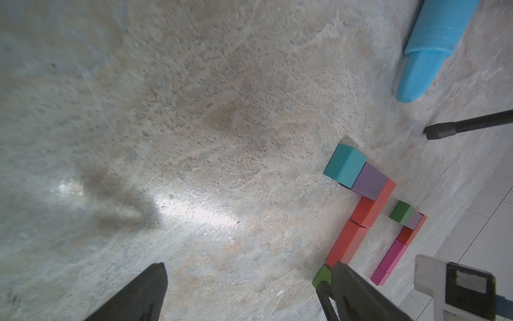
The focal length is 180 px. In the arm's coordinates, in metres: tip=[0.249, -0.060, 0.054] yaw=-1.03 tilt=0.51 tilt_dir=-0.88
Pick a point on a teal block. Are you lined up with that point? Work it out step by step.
Teal block: pixel (348, 161)
Going straight down, the gripper lands at: (221, 220)
Offset right in the picture ~ 0.110 m
Offset up in the picture ~ 0.028 m
Picture right, in the arm's axes = (cos(yaw), sin(yaw)) = (cos(-1.03), sin(-1.03)) = (0.515, -0.857)
Picture up, in the arm's axes = (-sin(yaw), cos(yaw)) = (0.857, 0.515)
Move = offset right * picture right + offset up * picture up = 0.110 * (0.515, -0.857) + 0.028 * (0.857, 0.515) = (0.081, -0.080) m
Goal = tip + move = (0.249, -0.060) + (0.081, -0.080) = (0.330, -0.140) m
Distance to move = sqrt(0.081**2 + (-0.080)**2) = 0.114 m
Lined up (within 0.02 m)? 0.114 >= 0.02, so no
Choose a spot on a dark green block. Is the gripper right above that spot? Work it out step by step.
Dark green block: pixel (401, 214)
Going straight down, the gripper lands at: (221, 220)
Offset right in the picture ~ 0.274 m
Offset up in the picture ~ -0.082 m, ignoring height (the point only appears above the landing spot because of the viewpoint)
Picture right, in the arm's axes = (cos(yaw), sin(yaw)) = (cos(-1.03), sin(-1.03)) = (0.515, -0.857)
Picture up, in the arm's axes = (-sin(yaw), cos(yaw)) = (0.857, 0.515)
Move = offset right * picture right + offset up * picture up = 0.274 * (0.515, -0.857) + (-0.082) * (0.857, 0.515) = (0.071, -0.277) m
Goal = tip + move = (0.249, -0.060) + (0.071, -0.277) = (0.320, -0.337) m
Distance to move = sqrt(0.071**2 + (-0.277)**2) = 0.286 m
Lined up (within 0.02 m)? 0.286 >= 0.02, so no
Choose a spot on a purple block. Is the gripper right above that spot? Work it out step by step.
Purple block: pixel (371, 181)
Going straight down, the gripper lands at: (221, 220)
Offset right in the picture ~ 0.155 m
Offset up in the picture ~ 0.000 m
Picture right, in the arm's axes = (cos(yaw), sin(yaw)) = (cos(-1.03), sin(-1.03)) = (0.515, -0.857)
Picture up, in the arm's axes = (-sin(yaw), cos(yaw)) = (0.857, 0.515)
Move = offset right * picture right + offset up * picture up = 0.155 * (0.515, -0.857) + 0.000 * (0.857, 0.515) = (0.080, -0.133) m
Goal = tip + move = (0.249, -0.060) + (0.080, -0.133) = (0.329, -0.193) m
Distance to move = sqrt(0.080**2 + (-0.133)**2) = 0.155 m
Lined up (within 0.02 m)? 0.155 >= 0.02, so no
